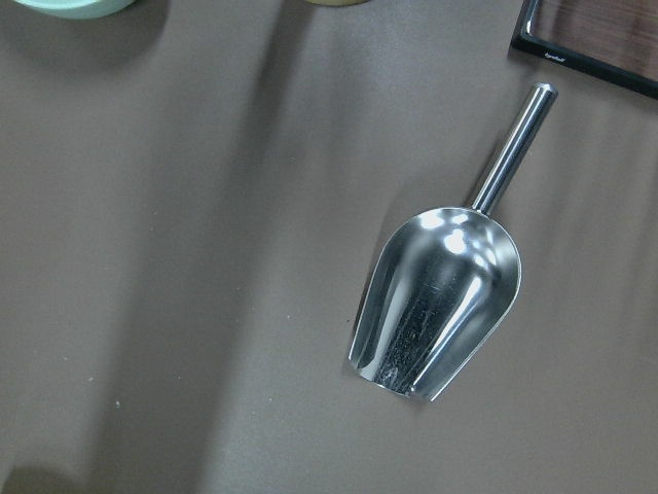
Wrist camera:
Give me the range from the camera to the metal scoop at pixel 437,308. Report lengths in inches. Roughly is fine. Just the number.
13
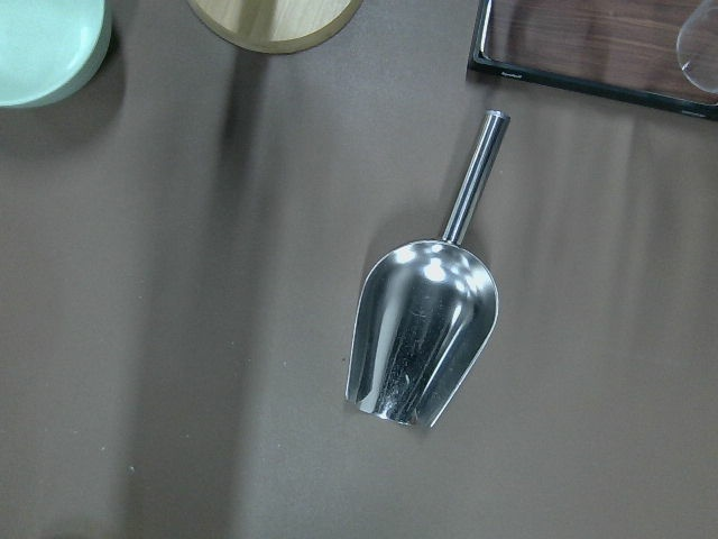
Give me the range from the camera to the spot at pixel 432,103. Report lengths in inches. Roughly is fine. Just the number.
16
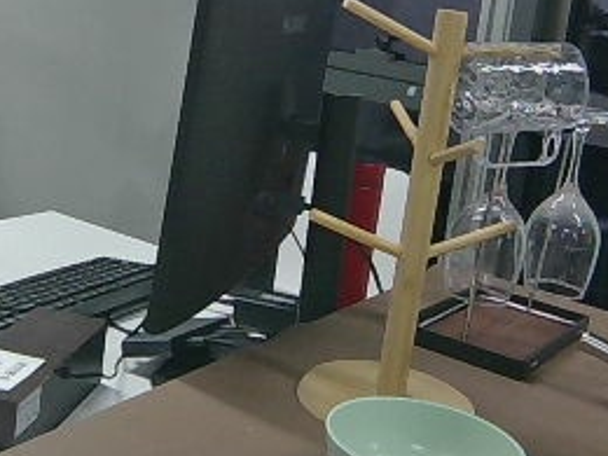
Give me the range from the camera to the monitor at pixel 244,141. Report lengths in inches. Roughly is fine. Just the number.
42
